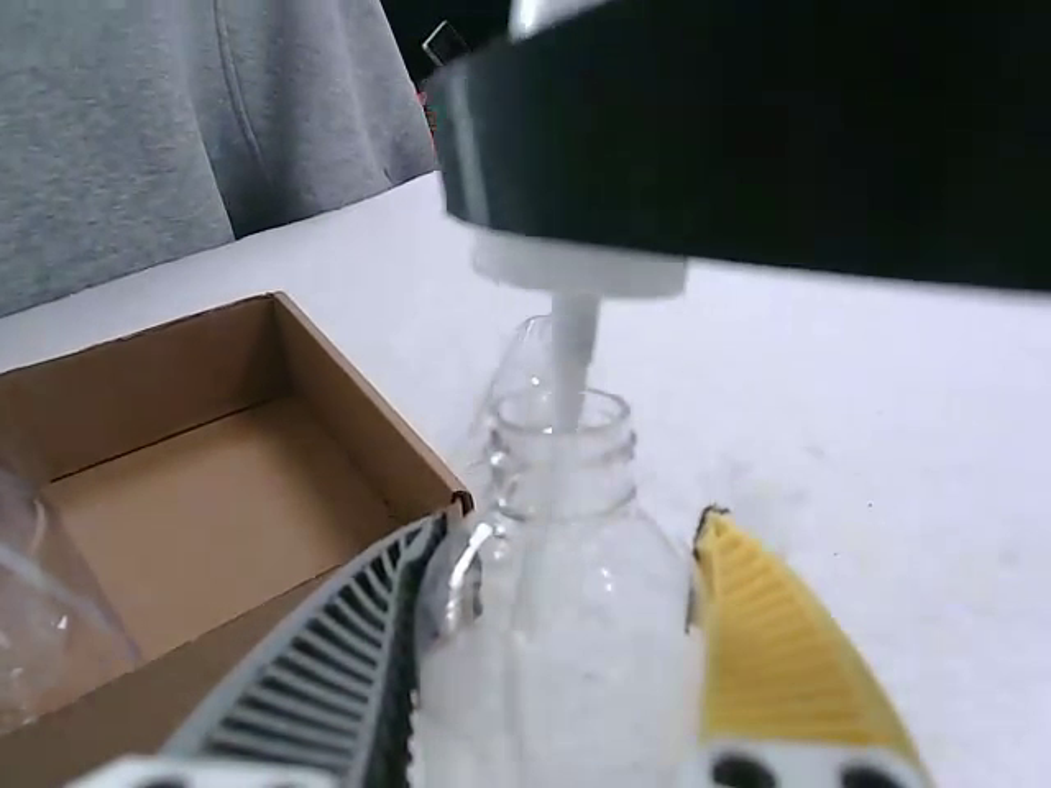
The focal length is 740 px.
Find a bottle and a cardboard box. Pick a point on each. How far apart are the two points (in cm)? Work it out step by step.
Bottle: at (560, 639), depth ~ 10.2 cm
Cardboard box: at (220, 460), depth ~ 30.0 cm
Difference across the image ~ 12.9 cm
Depth difference = 30.0 - 10.2 = 19.8 cm
Distance = sqrt(difference across the image**2 + depth difference**2) = sqrt(12.9**2 + 19.8**2) = 23.6 cm
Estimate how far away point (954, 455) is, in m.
0.293
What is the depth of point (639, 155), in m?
0.064
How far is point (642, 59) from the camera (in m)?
0.060
